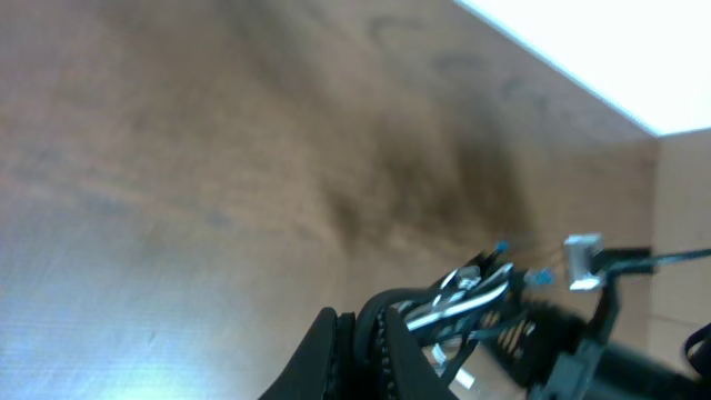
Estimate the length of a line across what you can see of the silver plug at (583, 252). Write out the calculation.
True size ~ 4.3 cm
Edge pixels: (583, 233), (583, 290)
Apparent size = 290 - 233 = 57 px
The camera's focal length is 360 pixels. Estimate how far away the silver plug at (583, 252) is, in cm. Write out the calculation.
Depth = focal length * true size / apparent size = 360 * 4.3 / 57 = 27.2 cm
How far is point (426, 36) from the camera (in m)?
0.46
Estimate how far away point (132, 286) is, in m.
0.29
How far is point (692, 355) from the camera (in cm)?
23.7
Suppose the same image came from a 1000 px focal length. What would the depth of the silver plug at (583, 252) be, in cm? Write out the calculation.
Depth = focal length * true size / apparent size = 1000 * 4.3 / 57 = 75.4 cm
